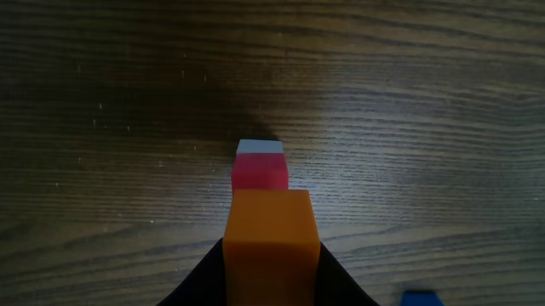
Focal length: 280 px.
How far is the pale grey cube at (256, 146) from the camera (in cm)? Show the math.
Physical span ≈ 2.6 cm
Edges: (237, 147), (281, 145)
Span in the image = √((281 − 237)² + (147 − 145)²) = 44 px
Distance from the camera = focal length × physical span / span in the image = 280 × 2.6 / 44 = 16.5 cm
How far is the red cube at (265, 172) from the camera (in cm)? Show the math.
Physical span ≈ 2.5 cm
Edges: (232, 172), (288, 172)
Span in the image = 288 − 232 = 56 px
Distance from the camera = focal length × physical span / span in the image = 280 × 2.5 / 56 = 12.5 cm
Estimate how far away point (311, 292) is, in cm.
8.0
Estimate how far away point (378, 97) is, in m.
0.166
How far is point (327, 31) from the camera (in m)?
0.156
